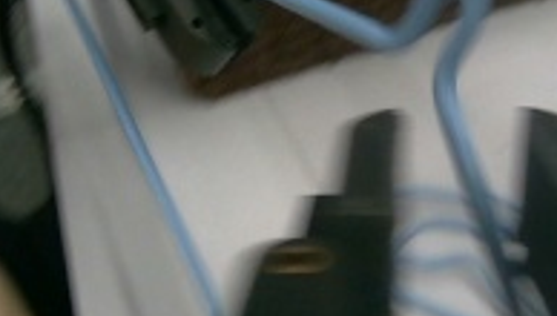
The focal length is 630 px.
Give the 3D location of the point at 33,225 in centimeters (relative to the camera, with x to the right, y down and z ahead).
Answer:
(-15.6, 4.4, 45.0)

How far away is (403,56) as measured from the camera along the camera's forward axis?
378 mm

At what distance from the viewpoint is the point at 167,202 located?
0.338 m

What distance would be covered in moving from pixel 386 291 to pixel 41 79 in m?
0.372

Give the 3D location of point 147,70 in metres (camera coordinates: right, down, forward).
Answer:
(-0.077, -0.054, 0.402)

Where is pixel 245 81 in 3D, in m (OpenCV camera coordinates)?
(-0.017, -0.044, 0.371)

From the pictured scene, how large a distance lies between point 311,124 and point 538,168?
0.272 metres

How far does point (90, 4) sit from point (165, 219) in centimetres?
19.2

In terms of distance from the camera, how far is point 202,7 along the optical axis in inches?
8.02

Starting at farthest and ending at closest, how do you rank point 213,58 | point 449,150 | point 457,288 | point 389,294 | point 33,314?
1. point 33,314
2. point 449,150
3. point 457,288
4. point 213,58
5. point 389,294

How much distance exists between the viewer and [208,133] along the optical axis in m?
0.363

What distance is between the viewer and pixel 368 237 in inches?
3.00

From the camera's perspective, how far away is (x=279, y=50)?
362 mm

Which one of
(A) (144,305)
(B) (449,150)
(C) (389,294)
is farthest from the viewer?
(B) (449,150)

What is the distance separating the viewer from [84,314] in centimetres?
30.7

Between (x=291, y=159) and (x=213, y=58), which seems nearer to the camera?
(x=213, y=58)

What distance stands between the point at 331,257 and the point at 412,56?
0.322 meters

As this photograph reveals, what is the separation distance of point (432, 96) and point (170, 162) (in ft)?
0.491

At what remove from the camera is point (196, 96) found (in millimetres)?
381

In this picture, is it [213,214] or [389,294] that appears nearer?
[389,294]

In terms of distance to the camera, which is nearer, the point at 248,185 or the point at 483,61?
the point at 248,185

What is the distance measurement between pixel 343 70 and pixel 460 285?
155 mm

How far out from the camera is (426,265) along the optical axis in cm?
29.0
